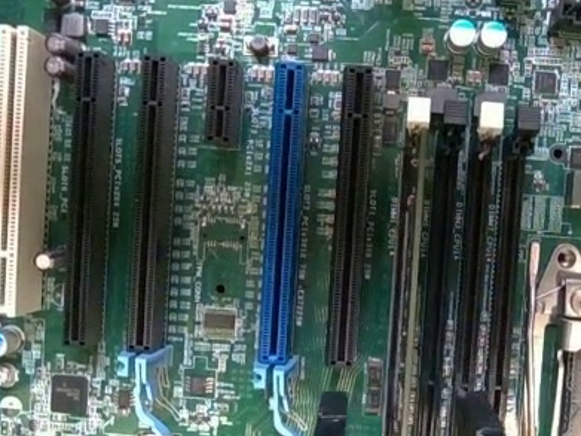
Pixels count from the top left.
What's the z-distance of the surface at (450, 247) from the camera?
=> The depth of the surface at (450, 247) is 17.4 centimetres.
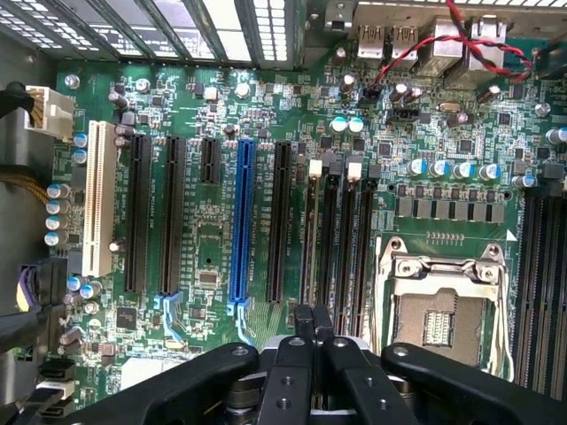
What's the z-distance of the surface at (98, 38) from the camera?
=> The depth of the surface at (98, 38) is 17.4 centimetres.
